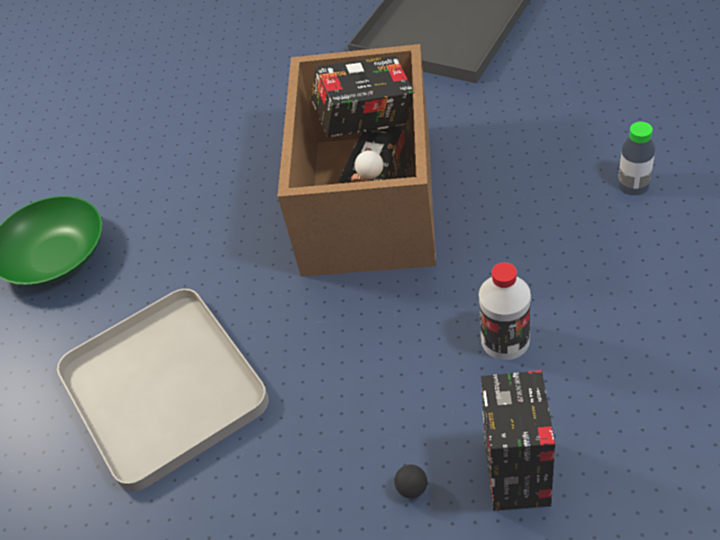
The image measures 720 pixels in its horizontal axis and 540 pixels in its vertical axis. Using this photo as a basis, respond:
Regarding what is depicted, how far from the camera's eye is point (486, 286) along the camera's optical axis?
113.7 cm

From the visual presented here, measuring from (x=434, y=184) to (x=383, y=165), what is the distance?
4.83 inches

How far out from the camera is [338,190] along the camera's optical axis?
3.950ft

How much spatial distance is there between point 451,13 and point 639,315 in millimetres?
756

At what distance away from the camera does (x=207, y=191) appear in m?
1.485

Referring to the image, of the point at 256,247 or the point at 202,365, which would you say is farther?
the point at 256,247

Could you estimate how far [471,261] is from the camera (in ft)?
4.320

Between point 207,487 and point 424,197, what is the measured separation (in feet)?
1.534

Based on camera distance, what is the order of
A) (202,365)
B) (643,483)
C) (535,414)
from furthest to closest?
(202,365), (643,483), (535,414)

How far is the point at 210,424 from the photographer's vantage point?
1.195m

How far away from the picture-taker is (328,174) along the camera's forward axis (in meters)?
1.469

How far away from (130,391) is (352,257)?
14.23 inches

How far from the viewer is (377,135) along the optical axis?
138.0cm

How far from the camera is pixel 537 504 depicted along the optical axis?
1.058 metres

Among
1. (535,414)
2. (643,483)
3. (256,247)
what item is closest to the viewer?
(535,414)

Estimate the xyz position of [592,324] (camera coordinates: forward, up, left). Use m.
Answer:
(1.219, -0.073, -0.312)

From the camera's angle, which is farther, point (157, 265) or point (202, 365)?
point (157, 265)

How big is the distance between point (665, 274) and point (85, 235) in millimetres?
884

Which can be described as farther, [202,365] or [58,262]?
[58,262]

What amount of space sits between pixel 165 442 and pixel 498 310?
1.524ft

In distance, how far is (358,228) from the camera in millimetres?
1258

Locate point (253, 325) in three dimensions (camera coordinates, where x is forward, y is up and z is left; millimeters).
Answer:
(1295, -79, 152)

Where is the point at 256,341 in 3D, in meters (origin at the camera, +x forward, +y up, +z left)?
(1.276, -0.101, 0.145)
